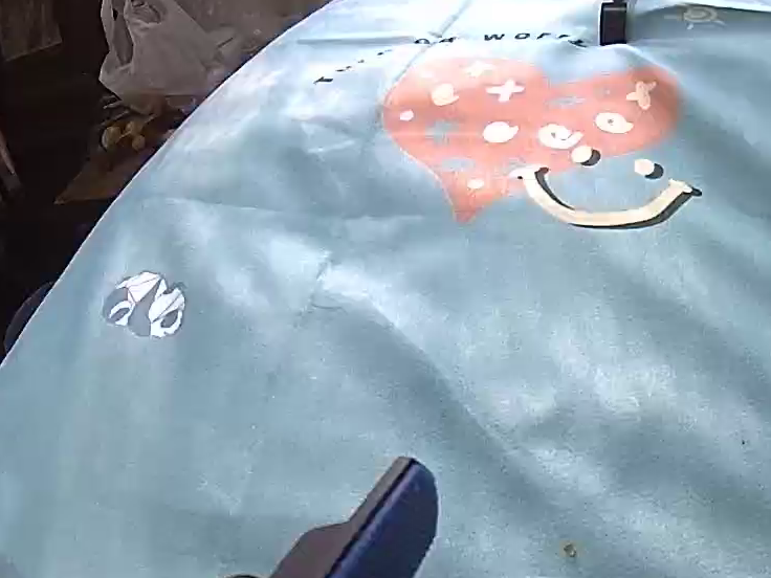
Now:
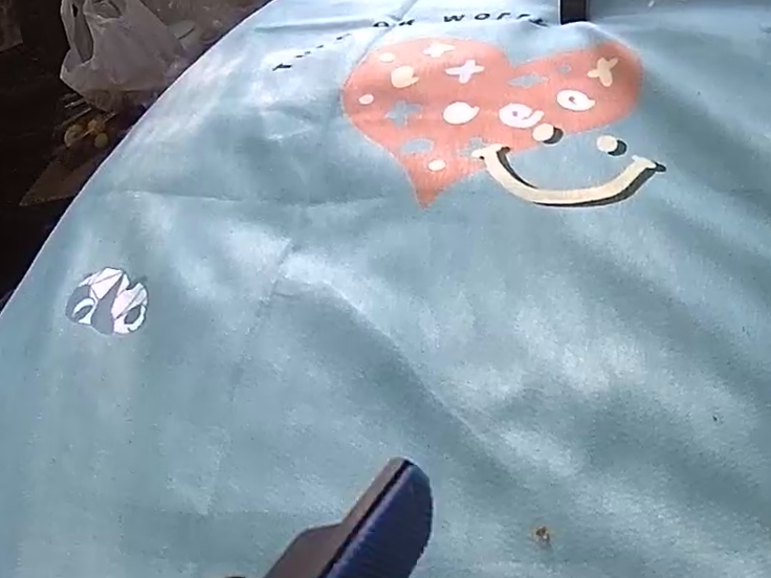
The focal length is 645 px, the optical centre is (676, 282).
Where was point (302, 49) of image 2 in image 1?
[343, 63]
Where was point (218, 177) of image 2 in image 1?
[257, 187]
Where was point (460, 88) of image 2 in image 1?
[499, 107]
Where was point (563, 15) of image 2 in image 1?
[602, 36]
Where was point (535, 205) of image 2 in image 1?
[573, 226]
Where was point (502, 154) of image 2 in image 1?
[540, 174]
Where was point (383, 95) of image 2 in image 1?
[423, 112]
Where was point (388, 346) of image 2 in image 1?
[423, 360]
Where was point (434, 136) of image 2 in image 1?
[473, 155]
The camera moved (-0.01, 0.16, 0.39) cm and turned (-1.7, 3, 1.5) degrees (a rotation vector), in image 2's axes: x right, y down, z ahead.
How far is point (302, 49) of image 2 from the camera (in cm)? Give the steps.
Same point in image 1: (343, 63)
Lens distortion: too large to triangulate
Depth ≈ 32.6 cm
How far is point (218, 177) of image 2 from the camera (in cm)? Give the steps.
Same point in image 1: (257, 187)
Lens distortion: too large to triangulate
Depth ≈ 24.3 cm
